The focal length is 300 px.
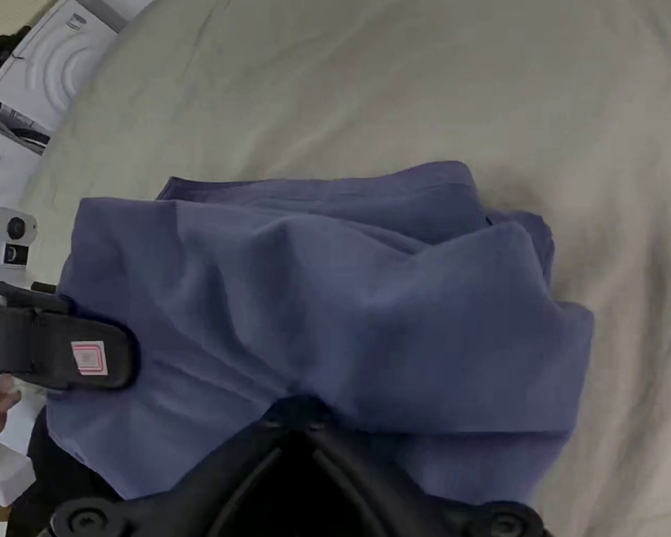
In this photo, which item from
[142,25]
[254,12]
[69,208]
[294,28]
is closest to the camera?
[294,28]

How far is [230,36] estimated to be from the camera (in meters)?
0.24

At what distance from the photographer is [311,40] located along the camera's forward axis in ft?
0.60

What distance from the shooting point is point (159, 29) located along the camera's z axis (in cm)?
41.0

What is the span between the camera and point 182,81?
249 mm

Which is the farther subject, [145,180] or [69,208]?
[69,208]

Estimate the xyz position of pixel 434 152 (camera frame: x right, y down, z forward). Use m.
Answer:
(0.046, -0.052, 0.128)

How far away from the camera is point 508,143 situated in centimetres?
11.5

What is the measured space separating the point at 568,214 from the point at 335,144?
0.377ft

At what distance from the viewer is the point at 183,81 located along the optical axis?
248mm

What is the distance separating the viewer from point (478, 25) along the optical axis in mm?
135

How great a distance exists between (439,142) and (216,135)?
0.15 meters

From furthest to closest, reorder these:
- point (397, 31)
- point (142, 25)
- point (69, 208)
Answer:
point (142, 25) → point (69, 208) → point (397, 31)

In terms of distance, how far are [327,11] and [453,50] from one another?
0.12m

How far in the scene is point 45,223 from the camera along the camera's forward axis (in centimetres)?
34.4

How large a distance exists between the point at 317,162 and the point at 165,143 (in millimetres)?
168

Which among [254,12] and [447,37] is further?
[254,12]

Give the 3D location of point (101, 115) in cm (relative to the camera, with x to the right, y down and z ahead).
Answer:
(-38.0, -25.7, 35.7)

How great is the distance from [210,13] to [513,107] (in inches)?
16.71

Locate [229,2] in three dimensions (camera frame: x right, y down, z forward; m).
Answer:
(-0.130, -0.355, 0.284)

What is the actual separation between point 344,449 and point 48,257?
0.47 m

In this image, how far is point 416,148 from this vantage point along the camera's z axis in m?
0.13

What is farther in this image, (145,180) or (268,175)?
(145,180)
